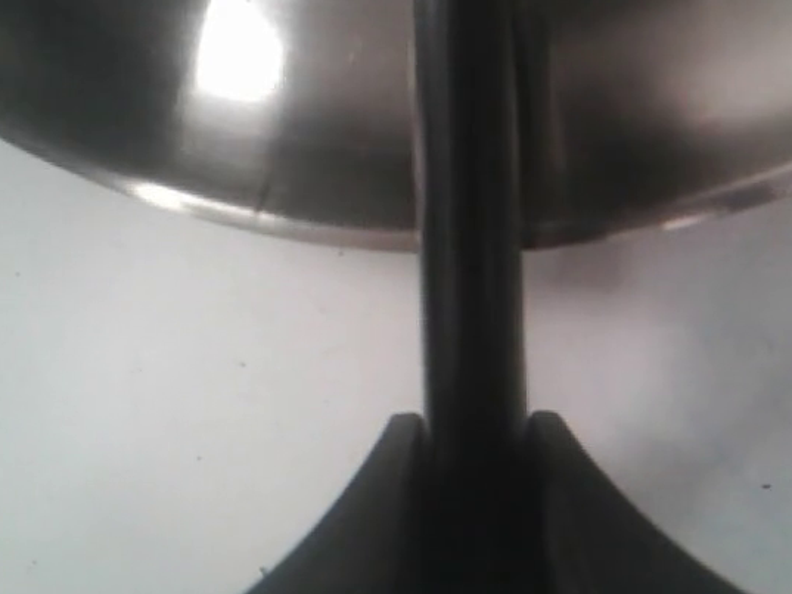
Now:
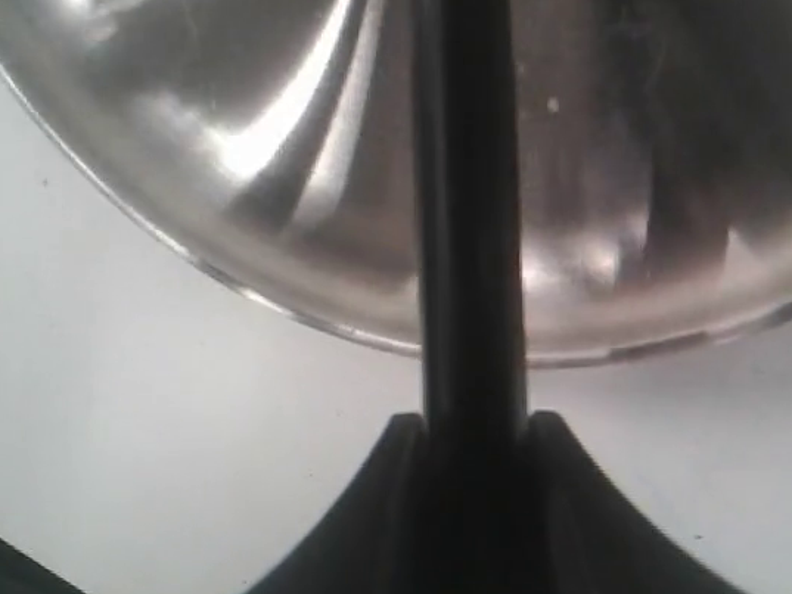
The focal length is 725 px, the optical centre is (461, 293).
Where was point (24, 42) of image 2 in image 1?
out of view
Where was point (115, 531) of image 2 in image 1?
out of view
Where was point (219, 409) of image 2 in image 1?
[55, 369]
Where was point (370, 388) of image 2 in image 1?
[286, 314]
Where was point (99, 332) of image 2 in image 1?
out of view
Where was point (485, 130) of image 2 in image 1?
moved
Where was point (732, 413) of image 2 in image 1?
out of view
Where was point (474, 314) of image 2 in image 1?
moved
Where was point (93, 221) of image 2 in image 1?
out of view
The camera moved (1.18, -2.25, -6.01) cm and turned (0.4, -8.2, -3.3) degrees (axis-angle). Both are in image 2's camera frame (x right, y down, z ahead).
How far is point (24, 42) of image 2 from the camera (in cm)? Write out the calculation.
Match in image 1: out of view, so can't triangulate
Depth ≈ 17.1 cm
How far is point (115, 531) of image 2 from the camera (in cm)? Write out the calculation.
Match in image 1: out of view, so can't triangulate
Depth ≈ 25.9 cm
